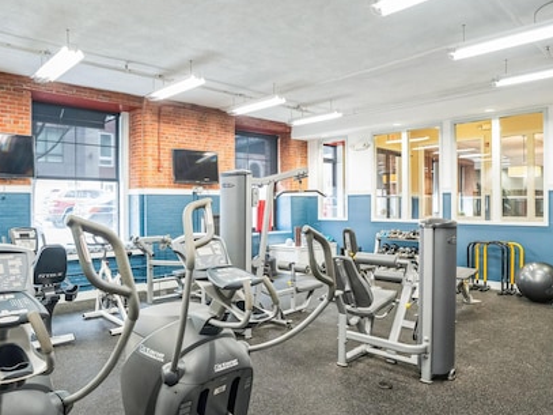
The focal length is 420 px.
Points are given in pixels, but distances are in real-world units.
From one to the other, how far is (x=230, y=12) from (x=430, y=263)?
9.84ft

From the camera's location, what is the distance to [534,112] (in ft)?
23.7

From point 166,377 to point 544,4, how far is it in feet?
15.5

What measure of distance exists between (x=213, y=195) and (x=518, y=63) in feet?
17.1

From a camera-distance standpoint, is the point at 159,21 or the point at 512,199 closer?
the point at 159,21

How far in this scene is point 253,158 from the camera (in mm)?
9625

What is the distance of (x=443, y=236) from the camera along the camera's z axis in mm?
3585

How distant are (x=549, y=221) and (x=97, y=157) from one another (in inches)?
296

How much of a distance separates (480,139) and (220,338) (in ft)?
23.9

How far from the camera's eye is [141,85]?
21.0 ft

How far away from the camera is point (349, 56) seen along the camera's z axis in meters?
5.46

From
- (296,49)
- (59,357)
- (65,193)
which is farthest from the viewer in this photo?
(65,193)

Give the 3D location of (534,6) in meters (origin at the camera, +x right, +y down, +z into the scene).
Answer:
(2.49, -1.95, 4.26)

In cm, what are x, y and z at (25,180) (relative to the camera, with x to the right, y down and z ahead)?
(-360, -39, 581)

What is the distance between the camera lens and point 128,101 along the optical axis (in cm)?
690

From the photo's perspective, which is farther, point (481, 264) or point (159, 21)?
point (481, 264)

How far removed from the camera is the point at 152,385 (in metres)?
2.13

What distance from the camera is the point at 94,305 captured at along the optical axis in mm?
6098

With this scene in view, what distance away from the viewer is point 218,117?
812cm

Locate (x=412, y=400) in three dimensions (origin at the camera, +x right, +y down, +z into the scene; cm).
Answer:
(101, 145, 324)

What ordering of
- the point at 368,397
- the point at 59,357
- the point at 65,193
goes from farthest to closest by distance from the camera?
the point at 65,193, the point at 59,357, the point at 368,397

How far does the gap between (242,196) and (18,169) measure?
328 cm
